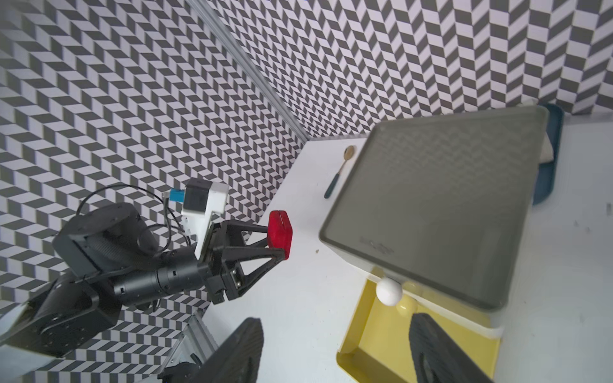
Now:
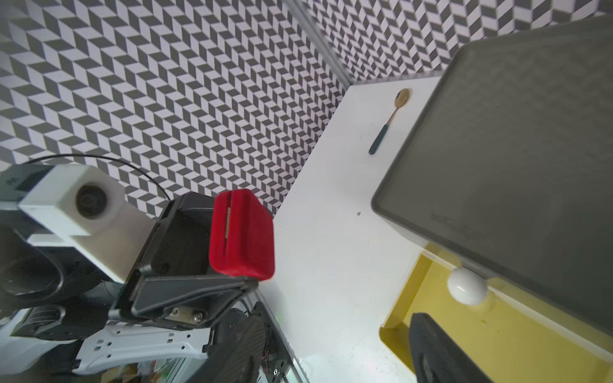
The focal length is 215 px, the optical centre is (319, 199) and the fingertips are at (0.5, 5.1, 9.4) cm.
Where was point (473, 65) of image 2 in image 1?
[384, 136]
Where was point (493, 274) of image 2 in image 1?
[405, 278]
